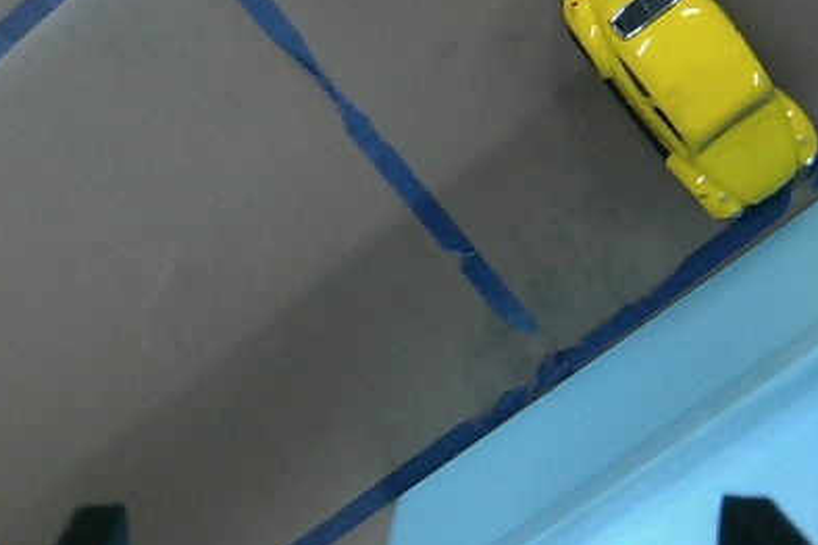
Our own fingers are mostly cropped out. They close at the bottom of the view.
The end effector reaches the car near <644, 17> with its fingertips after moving 9 cm to the right, 10 cm up and 18 cm forward.
